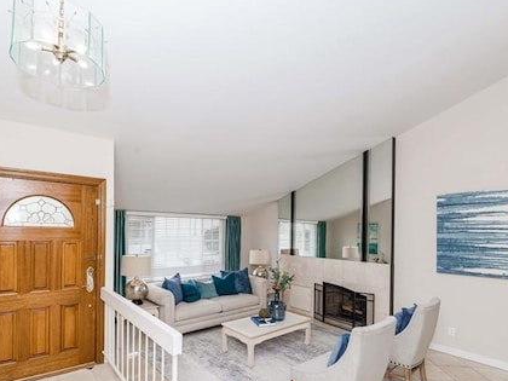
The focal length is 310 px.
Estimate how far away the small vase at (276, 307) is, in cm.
391.6
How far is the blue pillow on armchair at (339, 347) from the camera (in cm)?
224.2
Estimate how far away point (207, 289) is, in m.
4.865
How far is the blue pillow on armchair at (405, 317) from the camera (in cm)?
284.8
